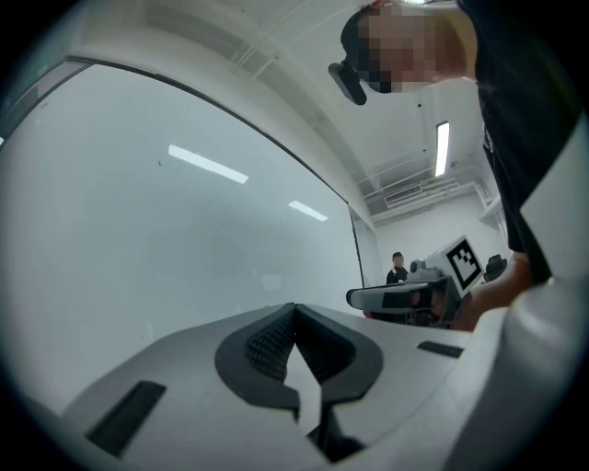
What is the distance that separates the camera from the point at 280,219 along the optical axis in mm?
335

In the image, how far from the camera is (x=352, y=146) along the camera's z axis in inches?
84.56

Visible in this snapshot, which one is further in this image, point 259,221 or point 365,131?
point 365,131

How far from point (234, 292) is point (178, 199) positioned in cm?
17.8

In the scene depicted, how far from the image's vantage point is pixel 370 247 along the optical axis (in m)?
2.541

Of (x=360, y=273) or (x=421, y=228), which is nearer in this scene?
(x=360, y=273)

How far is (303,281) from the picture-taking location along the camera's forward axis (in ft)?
1.102

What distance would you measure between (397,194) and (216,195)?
3829 millimetres

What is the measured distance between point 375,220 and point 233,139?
12.678ft

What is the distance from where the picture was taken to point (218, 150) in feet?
0.827

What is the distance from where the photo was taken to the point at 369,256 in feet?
7.706

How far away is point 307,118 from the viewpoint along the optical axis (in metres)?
1.808

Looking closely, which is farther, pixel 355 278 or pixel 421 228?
pixel 421 228

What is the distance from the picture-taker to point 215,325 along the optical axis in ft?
0.214

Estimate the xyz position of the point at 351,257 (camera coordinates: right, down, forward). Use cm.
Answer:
(25.2, 9.7, 60.1)

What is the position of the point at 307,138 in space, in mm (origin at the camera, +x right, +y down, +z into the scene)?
(164, -1296, 1621)

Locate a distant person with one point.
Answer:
(396, 268)

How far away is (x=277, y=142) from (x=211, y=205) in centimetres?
35.5
